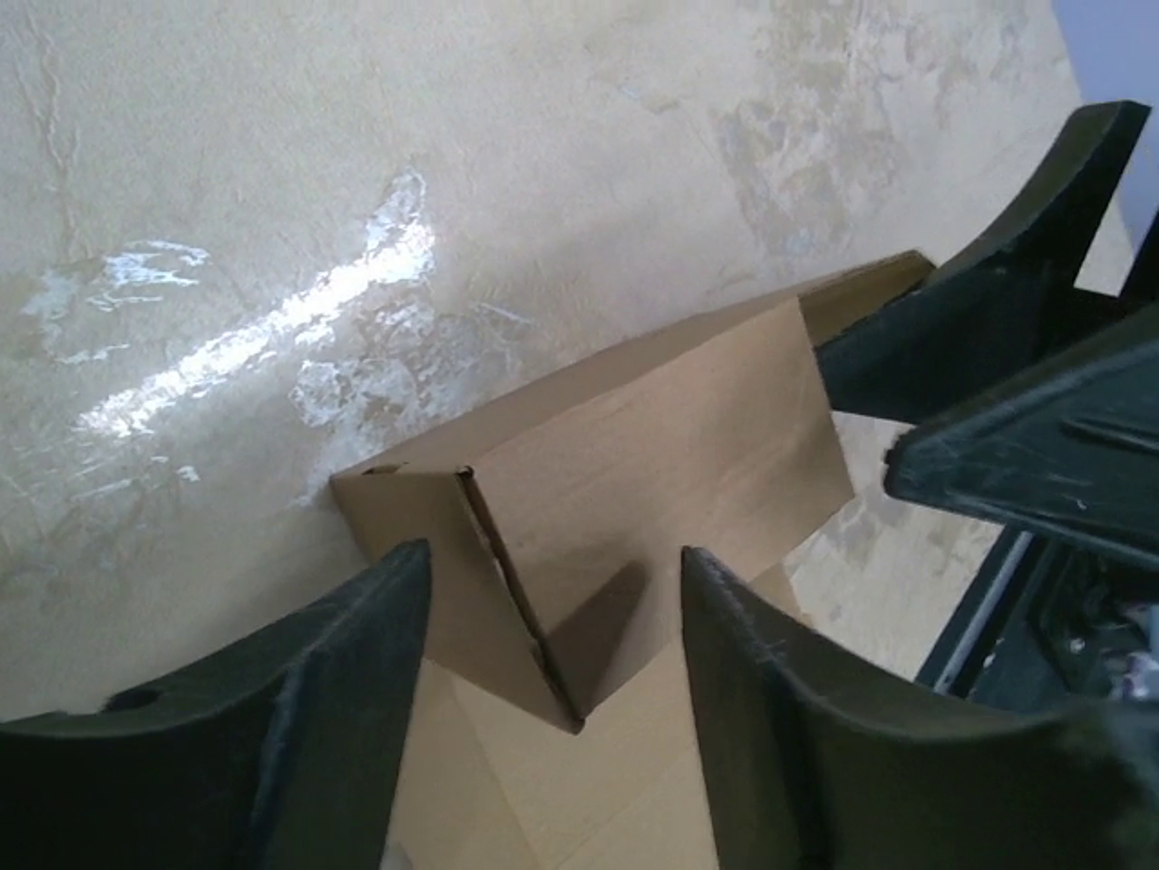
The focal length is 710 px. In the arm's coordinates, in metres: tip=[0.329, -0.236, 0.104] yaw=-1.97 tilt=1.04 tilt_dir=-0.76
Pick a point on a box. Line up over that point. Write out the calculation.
Box: pixel (556, 499)
Going straight down, the gripper lands at: (552, 557)
Error right in the picture ≈ -0.002 m
Error up in the picture ≈ 0.012 m
Picture right, in the arm's axes = (cos(yaw), sin(yaw)) = (cos(-1.97), sin(-1.97)) = (-0.389, -0.921)
Picture up, in the arm's axes = (-sin(yaw), cos(yaw)) = (0.921, -0.389)
Move = error right × picture right + error up × picture up = -0.002 × (-0.389, -0.921) + 0.012 × (0.921, -0.389) = (0.012, -0.003) m
Goal = tip + move = (0.329, -0.236) + (0.012, -0.003) = (0.341, -0.239) m
Distance to move = √(0.012² + (-0.003)²) = 0.012 m
Lined up before moving (within 0.02 m)? 0.012 < 0.02, so yes
